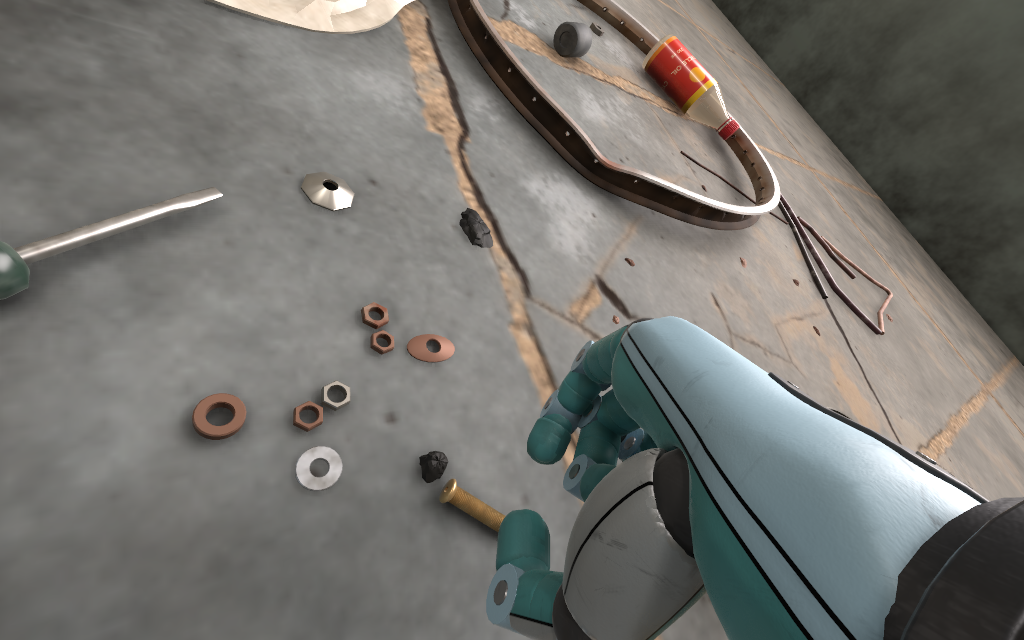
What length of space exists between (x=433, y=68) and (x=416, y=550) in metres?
0.373

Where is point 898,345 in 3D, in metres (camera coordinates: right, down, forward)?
(0.609, 0.040, 0.695)

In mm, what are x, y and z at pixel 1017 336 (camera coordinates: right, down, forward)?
(1431, 47, 1249)

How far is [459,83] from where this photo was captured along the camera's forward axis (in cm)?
39.2

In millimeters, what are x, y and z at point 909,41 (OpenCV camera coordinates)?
(1259, -882, 1398)

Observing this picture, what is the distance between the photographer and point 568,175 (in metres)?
0.411

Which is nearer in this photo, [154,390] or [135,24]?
[154,390]

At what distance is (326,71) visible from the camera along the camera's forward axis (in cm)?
30.5

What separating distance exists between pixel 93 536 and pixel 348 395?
0.287 feet

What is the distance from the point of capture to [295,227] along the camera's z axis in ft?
0.747

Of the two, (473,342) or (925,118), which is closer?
(473,342)

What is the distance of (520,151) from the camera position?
0.388m

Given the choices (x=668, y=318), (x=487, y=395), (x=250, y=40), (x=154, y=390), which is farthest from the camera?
(x=250, y=40)

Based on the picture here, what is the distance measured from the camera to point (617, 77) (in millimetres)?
642

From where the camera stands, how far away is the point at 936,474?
0.067m

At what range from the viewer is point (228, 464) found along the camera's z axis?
0.161 m

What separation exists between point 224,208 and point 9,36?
0.118 meters

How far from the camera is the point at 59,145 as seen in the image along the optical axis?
18.7cm

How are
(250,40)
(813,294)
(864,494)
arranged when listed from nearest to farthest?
(864,494), (250,40), (813,294)

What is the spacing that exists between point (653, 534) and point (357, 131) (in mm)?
292

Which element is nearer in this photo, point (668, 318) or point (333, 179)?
point (668, 318)

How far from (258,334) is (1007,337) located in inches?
73.56

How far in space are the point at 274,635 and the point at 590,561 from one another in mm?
117
